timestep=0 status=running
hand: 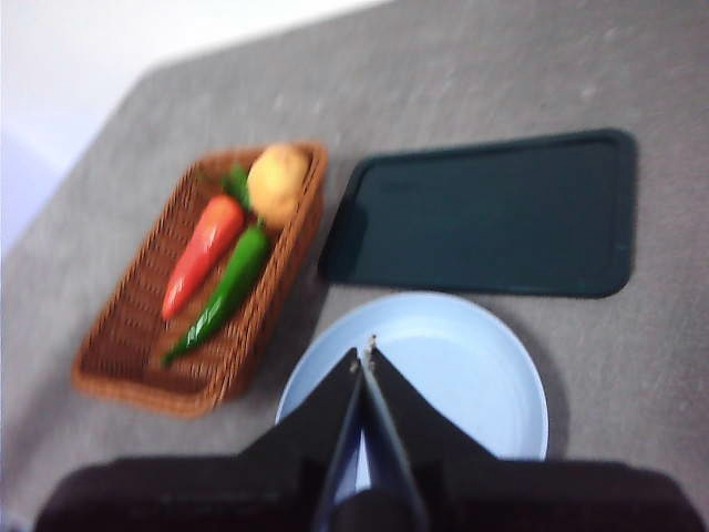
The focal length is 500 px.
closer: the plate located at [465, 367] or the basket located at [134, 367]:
plate
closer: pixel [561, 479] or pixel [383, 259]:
pixel [561, 479]
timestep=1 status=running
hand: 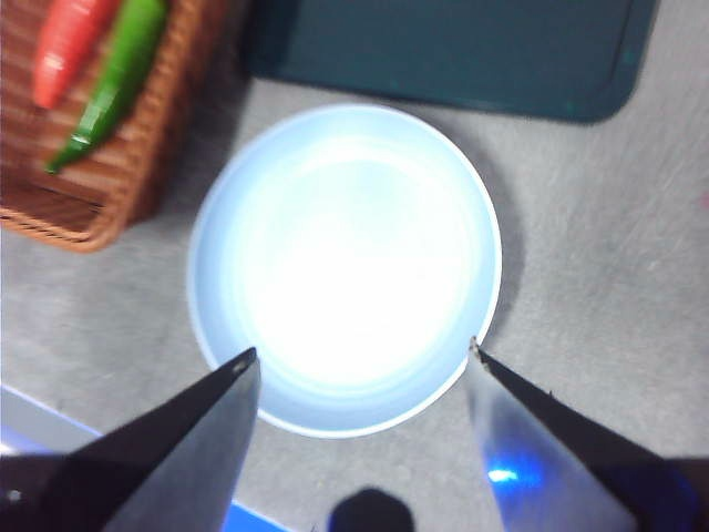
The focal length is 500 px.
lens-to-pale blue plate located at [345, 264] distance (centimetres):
32.2
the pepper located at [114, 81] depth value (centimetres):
35.0
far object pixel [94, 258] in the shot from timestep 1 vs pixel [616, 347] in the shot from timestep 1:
pixel [94, 258] in the shot from timestep 1
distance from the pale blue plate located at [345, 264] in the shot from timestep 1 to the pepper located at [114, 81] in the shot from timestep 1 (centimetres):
20.8
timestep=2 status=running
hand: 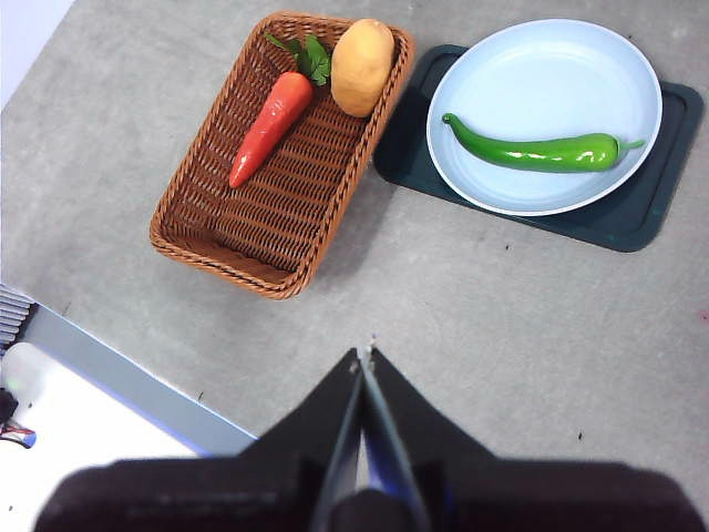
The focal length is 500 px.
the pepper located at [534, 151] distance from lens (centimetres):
43.5
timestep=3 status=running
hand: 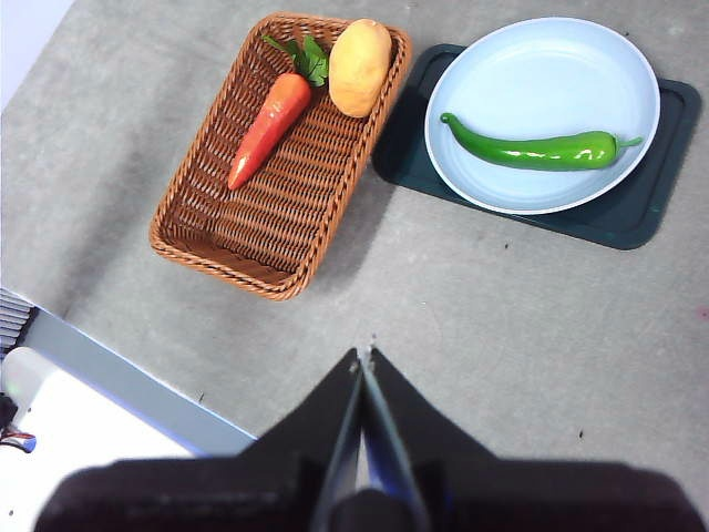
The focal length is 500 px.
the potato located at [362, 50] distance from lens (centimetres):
45.3
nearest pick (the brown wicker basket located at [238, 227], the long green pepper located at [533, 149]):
long green pepper
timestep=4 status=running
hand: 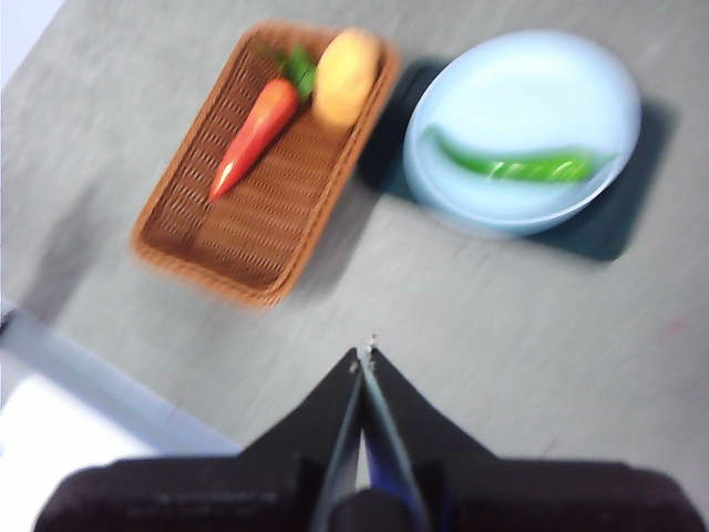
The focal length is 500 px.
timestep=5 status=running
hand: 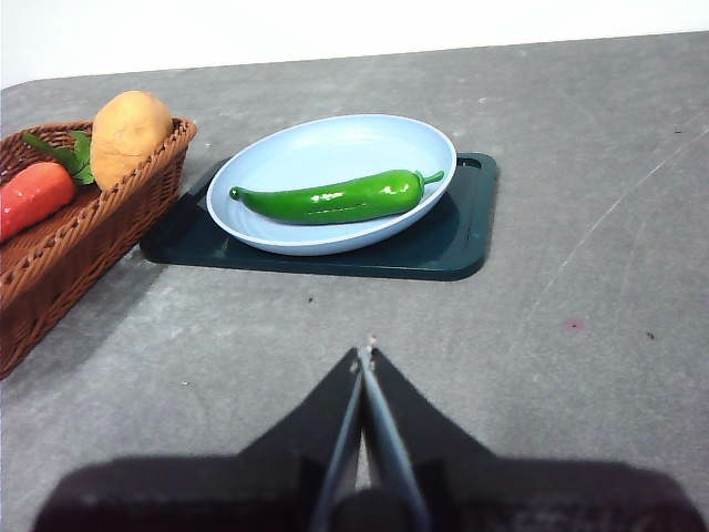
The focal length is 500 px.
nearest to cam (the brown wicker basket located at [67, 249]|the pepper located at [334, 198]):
brown wicker basket
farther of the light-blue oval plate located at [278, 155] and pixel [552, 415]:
light-blue oval plate located at [278, 155]
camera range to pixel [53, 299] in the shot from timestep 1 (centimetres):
39.3
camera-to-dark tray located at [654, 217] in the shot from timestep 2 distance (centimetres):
41.4
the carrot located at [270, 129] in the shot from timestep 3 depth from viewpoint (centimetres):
51.5
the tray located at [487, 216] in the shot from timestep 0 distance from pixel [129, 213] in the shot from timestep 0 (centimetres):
51.5
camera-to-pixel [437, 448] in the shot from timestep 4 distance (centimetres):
8.1
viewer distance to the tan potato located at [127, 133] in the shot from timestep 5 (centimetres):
38.9
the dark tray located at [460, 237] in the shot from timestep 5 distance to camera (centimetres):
34.4
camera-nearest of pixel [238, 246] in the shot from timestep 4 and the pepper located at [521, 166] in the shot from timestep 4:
pepper located at [521, 166] in the shot from timestep 4
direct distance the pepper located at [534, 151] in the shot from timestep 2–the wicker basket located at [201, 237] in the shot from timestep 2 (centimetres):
33.6
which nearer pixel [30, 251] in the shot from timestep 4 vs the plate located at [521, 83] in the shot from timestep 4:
plate located at [521, 83] in the shot from timestep 4
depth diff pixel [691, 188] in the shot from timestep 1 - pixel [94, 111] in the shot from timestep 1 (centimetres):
-8.7
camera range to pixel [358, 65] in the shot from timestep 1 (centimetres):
33.5
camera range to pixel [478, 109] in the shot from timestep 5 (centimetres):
52.3
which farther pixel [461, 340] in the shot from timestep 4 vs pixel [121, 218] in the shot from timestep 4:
pixel [121, 218] in the shot from timestep 4
